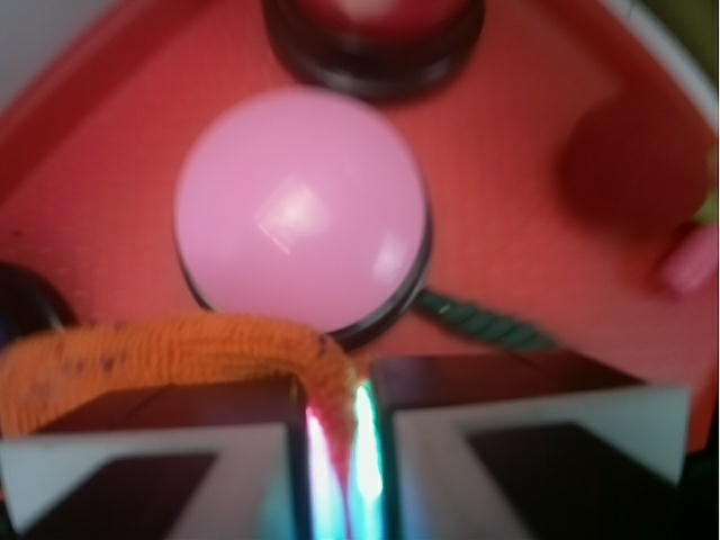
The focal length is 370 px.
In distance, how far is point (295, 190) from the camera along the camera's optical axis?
0.101 m

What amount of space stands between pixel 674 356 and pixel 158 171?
8.51 inches

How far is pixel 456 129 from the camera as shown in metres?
0.142

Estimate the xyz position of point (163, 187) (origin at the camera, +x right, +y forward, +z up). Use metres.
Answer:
(-0.068, 0.139, 0.033)

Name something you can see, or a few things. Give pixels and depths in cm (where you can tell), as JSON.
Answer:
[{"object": "pink button", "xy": [302, 215], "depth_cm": 10.0}, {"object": "cloth", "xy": [170, 349]}]

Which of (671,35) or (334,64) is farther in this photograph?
(671,35)

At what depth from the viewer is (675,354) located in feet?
0.449

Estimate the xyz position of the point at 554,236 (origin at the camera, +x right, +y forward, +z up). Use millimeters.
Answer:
(81, 139, 15)

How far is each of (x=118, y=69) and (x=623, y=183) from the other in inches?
7.40

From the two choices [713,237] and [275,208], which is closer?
[275,208]

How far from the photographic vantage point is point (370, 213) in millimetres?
100

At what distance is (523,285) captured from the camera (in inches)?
5.37

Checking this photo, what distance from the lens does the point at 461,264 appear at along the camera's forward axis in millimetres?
136

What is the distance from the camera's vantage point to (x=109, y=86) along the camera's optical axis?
0.461 ft

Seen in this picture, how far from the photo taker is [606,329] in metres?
0.137

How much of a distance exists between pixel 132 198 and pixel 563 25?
19.2 cm

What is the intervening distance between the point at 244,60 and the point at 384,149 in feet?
0.274

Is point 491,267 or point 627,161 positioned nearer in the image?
point 627,161
